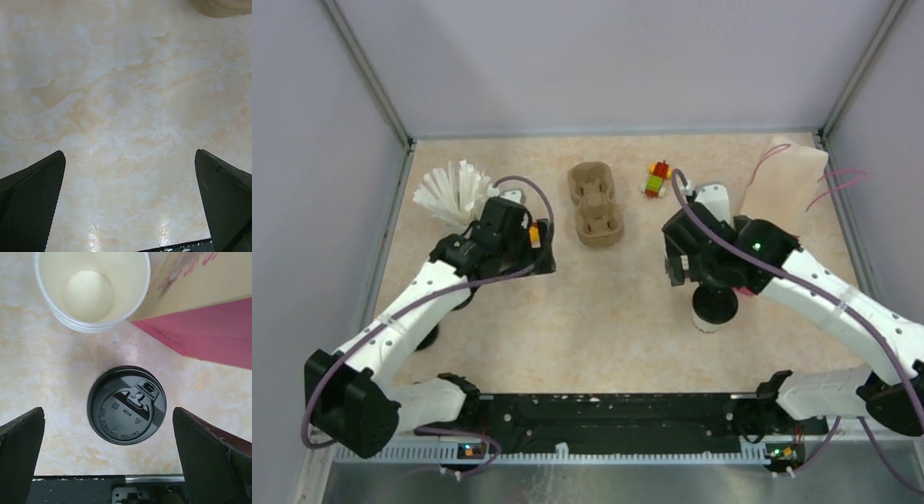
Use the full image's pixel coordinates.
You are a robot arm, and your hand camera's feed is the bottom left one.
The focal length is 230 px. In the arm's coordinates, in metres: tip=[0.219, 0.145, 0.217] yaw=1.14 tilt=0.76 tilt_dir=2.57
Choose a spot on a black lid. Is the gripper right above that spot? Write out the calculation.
Black lid: at (127, 405)
Where the gripper would land: (98, 388)
Gap right in the image ~ 0.031 m
Gap up in the image ~ -0.019 m
Image right, in the arm's axes = (cos(yaw), sin(yaw)) = (cos(1.14), sin(1.14)) = (0.418, 0.909)
Image up, in the arm's axes = (-sin(yaw), cos(yaw)) = (-0.909, 0.418)
Move = gap right * image right + gap up * image up = 0.031 * (0.418, 0.909) + (-0.019) * (-0.909, 0.418) = (0.030, 0.020) m
Target = tip + move = (0.219, 0.145) + (0.030, 0.020) = (0.249, 0.165) m
Length of the move = sqrt(0.030**2 + 0.020**2) = 0.036 m
Lined up (within 0.02 m)? 0.036 >= 0.02, so no
